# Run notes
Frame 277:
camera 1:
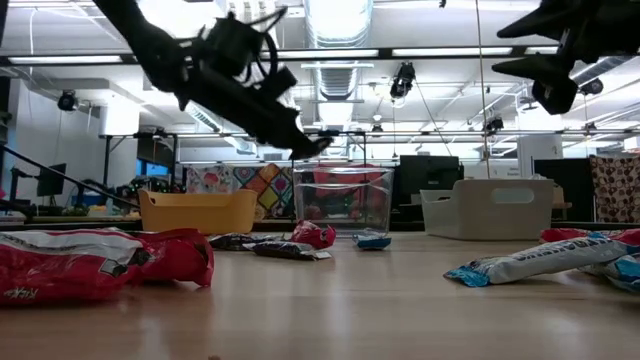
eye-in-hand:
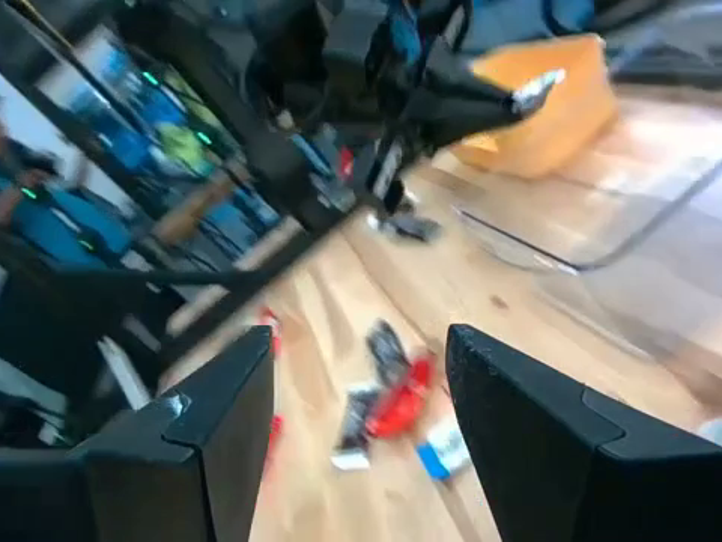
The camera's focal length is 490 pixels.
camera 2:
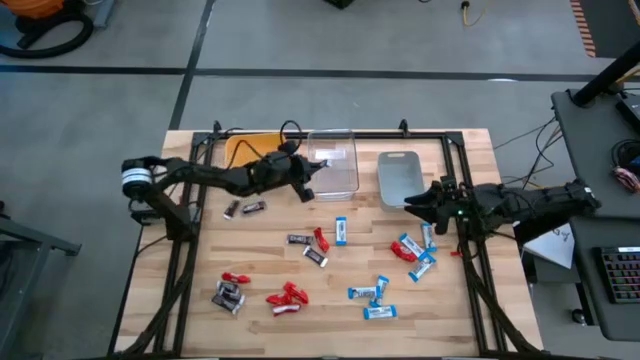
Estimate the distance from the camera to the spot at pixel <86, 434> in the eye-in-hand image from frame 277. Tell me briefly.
78.5 cm, roughly.

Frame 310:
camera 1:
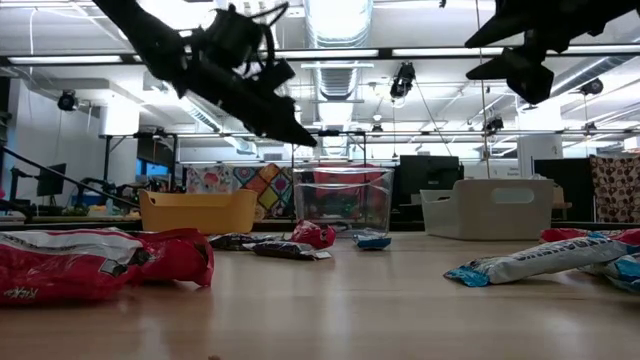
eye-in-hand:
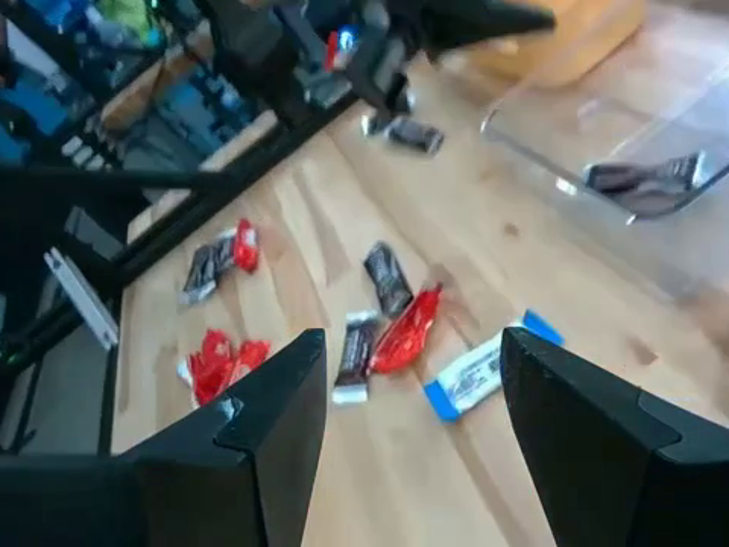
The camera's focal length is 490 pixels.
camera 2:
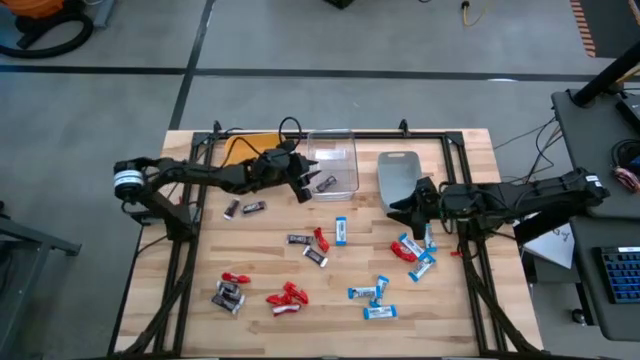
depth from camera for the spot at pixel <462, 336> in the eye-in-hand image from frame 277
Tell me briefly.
The depth is 10.1 cm.

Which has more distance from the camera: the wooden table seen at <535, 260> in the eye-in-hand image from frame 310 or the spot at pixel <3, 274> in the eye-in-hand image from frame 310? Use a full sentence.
That would be the spot at pixel <3, 274> in the eye-in-hand image from frame 310.

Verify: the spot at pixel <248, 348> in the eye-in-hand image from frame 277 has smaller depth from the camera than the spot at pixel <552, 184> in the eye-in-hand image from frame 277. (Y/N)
Y.

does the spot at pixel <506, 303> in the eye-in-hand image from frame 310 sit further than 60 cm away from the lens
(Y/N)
N.

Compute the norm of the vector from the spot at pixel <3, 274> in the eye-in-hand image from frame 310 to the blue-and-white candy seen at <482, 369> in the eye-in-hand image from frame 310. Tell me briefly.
Approximately 344.6 cm.

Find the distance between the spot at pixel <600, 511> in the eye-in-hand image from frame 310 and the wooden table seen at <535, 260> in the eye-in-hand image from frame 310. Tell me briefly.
About 31.3 cm, straight-line.

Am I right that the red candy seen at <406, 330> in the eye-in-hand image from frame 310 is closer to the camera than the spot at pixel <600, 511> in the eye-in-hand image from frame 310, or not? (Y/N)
N.

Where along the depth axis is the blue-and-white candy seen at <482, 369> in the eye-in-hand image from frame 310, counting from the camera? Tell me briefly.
Somewhere near 32.5 cm.

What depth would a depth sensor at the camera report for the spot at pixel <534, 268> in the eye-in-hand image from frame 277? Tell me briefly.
Close to 43.6 cm.

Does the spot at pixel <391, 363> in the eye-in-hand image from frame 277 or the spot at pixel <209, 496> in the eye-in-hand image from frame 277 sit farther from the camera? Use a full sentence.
It would be the spot at pixel <391, 363> in the eye-in-hand image from frame 277.

